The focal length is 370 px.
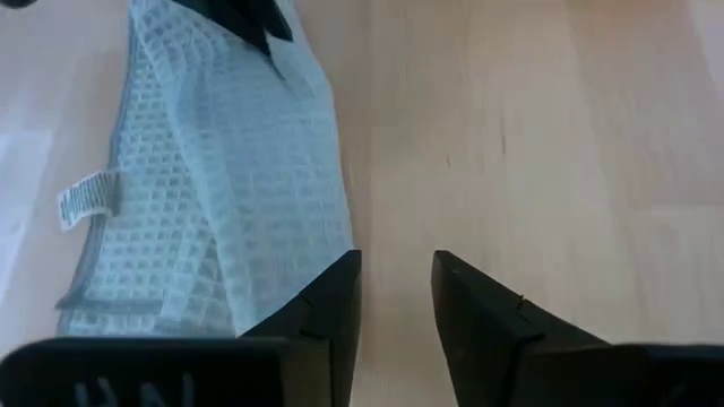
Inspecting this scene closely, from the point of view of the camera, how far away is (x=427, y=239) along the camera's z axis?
0.151 m

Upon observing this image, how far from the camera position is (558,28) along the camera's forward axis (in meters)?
0.171

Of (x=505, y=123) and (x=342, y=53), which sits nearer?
(x=505, y=123)

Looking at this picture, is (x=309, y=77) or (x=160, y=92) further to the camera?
(x=160, y=92)

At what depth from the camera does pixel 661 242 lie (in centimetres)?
13.4

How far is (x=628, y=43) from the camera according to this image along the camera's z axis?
16.2 centimetres

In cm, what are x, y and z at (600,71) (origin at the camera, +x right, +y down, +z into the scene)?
(10.3, -6.0, 16.0)

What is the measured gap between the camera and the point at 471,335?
0.247 feet

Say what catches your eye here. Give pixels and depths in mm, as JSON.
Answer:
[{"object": "pale grey towel", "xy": [215, 171], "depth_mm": 157}]

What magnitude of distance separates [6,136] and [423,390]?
0.277 meters

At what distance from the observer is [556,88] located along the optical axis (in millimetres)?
161

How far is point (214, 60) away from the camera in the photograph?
17.3cm

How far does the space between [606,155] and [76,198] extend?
254 millimetres

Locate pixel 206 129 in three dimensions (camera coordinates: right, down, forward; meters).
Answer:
(-0.071, -0.035, 0.163)

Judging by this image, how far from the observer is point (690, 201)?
0.447ft

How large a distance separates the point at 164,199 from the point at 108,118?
76 mm

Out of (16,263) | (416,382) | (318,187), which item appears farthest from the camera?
(16,263)

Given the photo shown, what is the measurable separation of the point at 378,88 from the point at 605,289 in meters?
0.129
